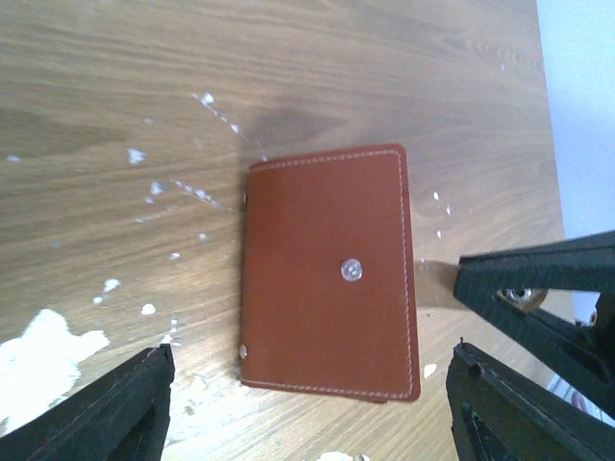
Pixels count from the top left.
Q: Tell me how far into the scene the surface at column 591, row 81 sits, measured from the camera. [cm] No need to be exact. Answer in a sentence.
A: The surface at column 591, row 81 sits 52 centimetres from the camera.
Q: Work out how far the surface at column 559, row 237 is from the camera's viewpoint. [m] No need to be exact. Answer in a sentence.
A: The camera is separated from the surface at column 559, row 237 by 0.53 metres.
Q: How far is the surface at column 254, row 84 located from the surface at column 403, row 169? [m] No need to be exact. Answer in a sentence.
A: The actual distance between the surface at column 254, row 84 and the surface at column 403, row 169 is close to 0.09 metres.
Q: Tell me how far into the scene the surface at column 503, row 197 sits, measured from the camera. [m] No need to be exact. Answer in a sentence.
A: In this image, the depth of the surface at column 503, row 197 is roughly 0.40 metres.
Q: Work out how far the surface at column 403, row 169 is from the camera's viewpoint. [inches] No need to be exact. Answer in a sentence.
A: Along the camera's viewing axis, the surface at column 403, row 169 is 6 inches out.
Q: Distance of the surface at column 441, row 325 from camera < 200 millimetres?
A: No.
